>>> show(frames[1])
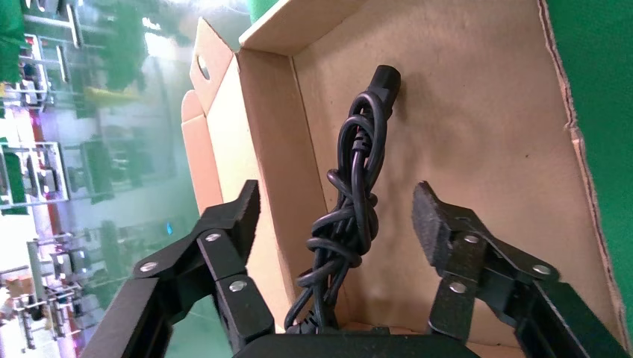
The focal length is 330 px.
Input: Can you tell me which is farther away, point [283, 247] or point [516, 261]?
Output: Point [283, 247], it's more distant.
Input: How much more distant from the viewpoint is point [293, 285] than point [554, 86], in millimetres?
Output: I'd say 94 mm.
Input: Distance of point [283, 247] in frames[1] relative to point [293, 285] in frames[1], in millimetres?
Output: Approximately 30 mm.
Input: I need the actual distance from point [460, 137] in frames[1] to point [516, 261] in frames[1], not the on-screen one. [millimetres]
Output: Approximately 102 mm.
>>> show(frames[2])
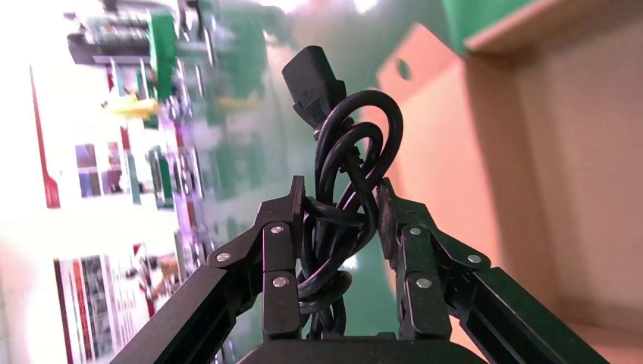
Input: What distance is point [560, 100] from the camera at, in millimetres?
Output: Maybe 261 mm.
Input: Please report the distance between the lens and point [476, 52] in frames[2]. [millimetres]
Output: Its depth is about 281 mm.
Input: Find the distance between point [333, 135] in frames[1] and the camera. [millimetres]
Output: The camera is 256 mm from point [333, 135] in frames[1].
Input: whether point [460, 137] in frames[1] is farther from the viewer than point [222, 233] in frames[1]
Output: Yes
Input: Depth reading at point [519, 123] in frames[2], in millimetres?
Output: The depth is 285 mm.
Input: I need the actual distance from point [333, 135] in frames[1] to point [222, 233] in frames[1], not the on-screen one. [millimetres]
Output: That's roughly 157 mm.
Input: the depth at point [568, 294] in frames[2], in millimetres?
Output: It's roughly 279 mm from the lens.
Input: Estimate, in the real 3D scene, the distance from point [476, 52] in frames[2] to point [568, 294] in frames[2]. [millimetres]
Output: About 221 mm apart.
